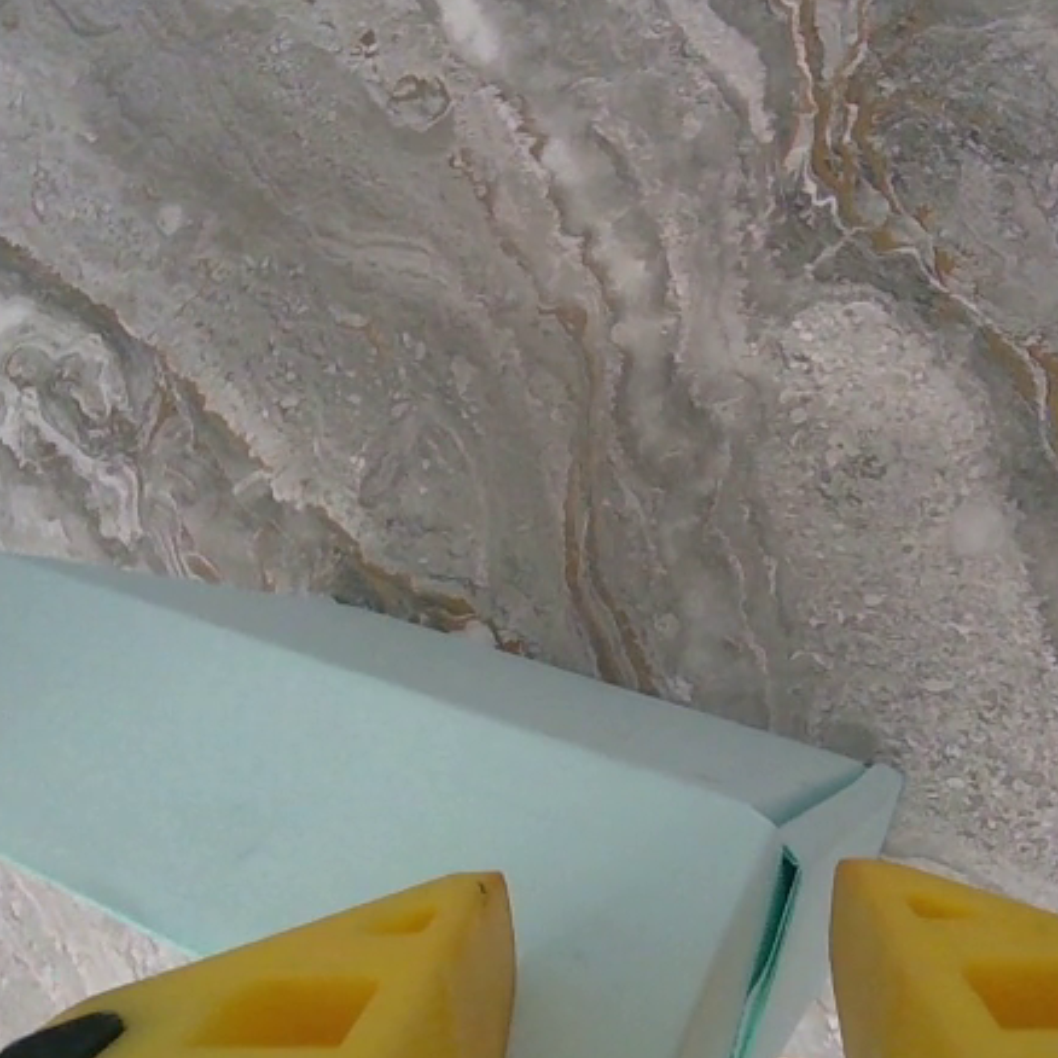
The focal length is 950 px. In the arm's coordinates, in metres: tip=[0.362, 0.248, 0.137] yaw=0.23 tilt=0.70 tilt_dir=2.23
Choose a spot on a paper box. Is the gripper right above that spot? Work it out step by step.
Paper box: pixel (233, 766)
Spot straight below the gripper: (696, 900)
Gap right in the image ≈ -0.065 m
Gap up in the image ≈ 0.015 m
Image right, in the arm's axes = (cos(yaw), sin(yaw)) = (cos(0.23), sin(0.23)) = (0.974, 0.228)
Image up, in the arm's axes = (-sin(yaw), cos(yaw)) = (-0.228, 0.974)
Move = gap right · image right + gap up · image up = -0.065 · (0.974, 0.228) + 0.015 · (-0.228, 0.974) = (-0.067, 0.000) m
Target = tip + move = (0.362, 0.248) + (-0.067, 0.000) = (0.295, 0.248) m
Length of the move = √((-0.067)² + 0.000²) = 0.067 m
Lined up (within 0.02 m)? 0.067 ≥ 0.02, so no
